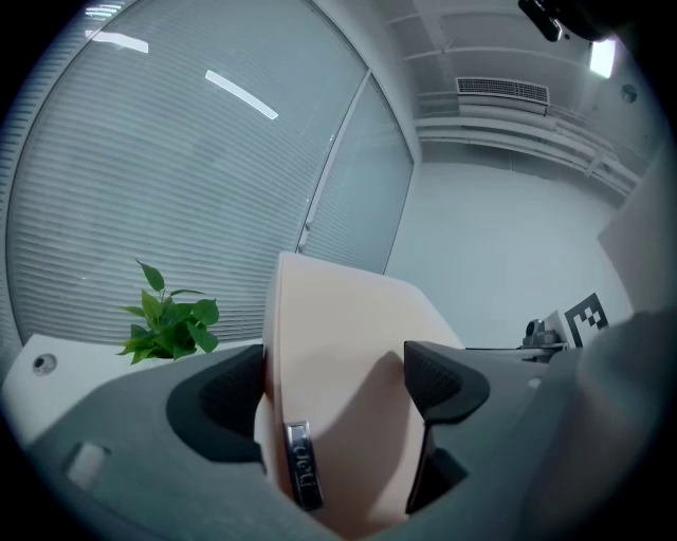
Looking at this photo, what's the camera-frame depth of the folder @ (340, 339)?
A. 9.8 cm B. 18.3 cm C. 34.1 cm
A
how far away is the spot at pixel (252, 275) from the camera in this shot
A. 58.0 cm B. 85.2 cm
A
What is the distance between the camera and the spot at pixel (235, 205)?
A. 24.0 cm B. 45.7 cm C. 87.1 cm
B
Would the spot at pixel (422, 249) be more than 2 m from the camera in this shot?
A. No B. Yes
A
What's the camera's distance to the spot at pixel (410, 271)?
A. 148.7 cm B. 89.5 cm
A
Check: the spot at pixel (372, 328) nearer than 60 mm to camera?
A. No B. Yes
A
